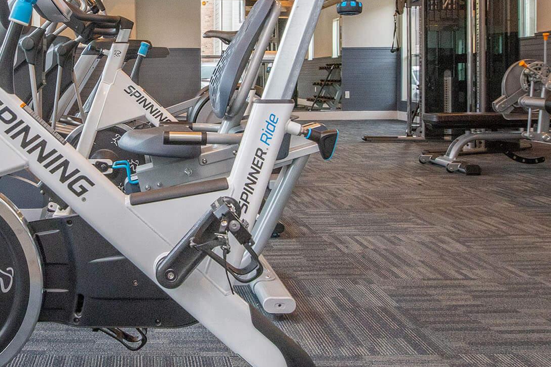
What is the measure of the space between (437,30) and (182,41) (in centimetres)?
571

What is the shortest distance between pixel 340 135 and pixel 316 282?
20.6 ft

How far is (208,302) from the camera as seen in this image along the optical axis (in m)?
1.30

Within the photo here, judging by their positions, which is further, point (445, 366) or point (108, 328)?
point (445, 366)

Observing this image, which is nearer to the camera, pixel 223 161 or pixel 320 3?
pixel 320 3

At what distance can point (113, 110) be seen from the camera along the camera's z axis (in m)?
2.92

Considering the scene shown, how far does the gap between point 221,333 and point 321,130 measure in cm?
67

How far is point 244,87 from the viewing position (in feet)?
7.17

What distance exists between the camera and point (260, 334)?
1344 millimetres

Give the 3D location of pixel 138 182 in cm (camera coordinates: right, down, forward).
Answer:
(-53, 0, 231)

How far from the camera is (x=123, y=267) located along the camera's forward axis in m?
1.32

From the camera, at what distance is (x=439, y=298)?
240 centimetres

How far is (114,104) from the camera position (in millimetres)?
2917

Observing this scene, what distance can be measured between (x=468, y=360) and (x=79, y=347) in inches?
43.2

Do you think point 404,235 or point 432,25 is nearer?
point 404,235

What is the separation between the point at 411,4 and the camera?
716 centimetres

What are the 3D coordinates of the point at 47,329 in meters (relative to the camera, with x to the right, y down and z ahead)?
(-0.72, 0.46, 1.89)

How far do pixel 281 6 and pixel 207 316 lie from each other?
3.92 feet

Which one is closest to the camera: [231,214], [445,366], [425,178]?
[231,214]

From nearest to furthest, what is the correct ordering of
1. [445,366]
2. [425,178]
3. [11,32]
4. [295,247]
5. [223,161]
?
[11,32]
[445,366]
[223,161]
[295,247]
[425,178]

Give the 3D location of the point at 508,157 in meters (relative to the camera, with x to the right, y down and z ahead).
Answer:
(2.12, -0.28, 6.21)

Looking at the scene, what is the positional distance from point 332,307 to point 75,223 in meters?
1.16

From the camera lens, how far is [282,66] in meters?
1.39
